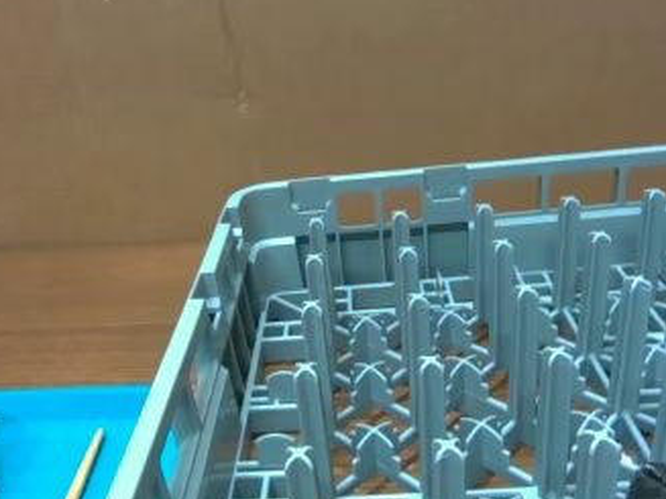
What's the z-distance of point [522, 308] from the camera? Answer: 32.8 centimetres
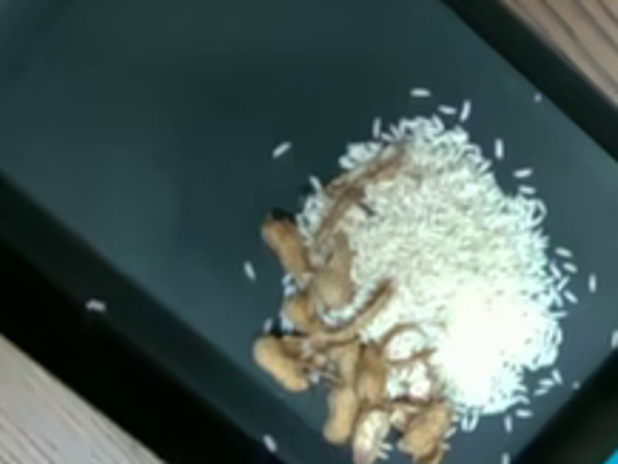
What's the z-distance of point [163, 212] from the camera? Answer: 34.4 centimetres
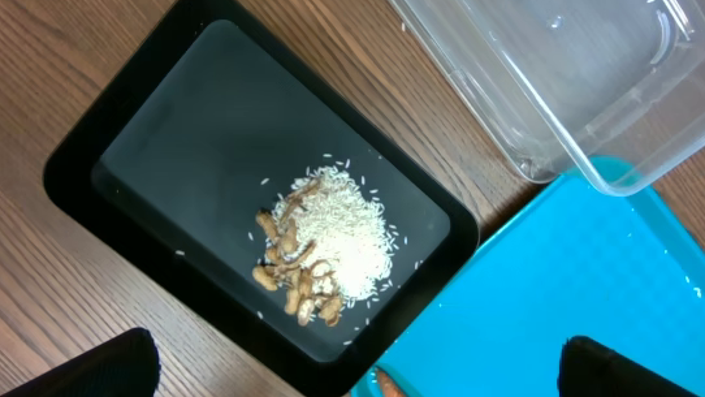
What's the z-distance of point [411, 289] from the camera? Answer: 34.5 centimetres
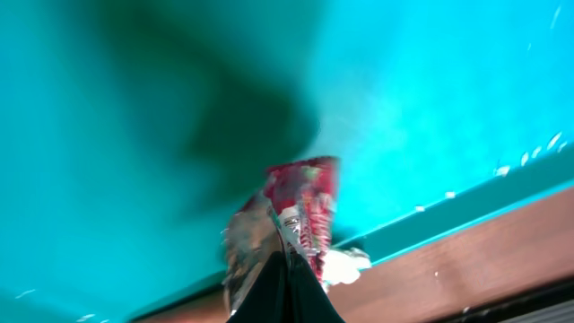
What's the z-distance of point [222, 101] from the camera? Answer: 13.3 centimetres
